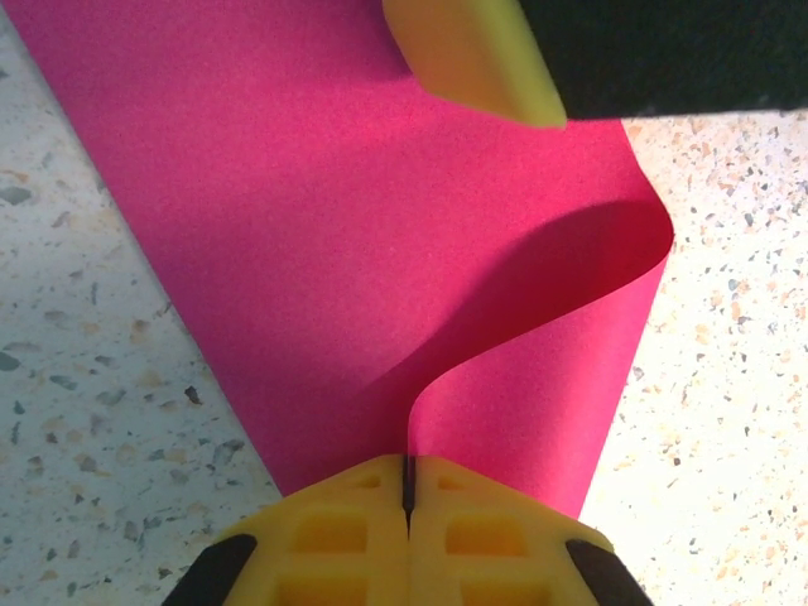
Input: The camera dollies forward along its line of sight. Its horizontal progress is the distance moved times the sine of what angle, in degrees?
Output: 16°
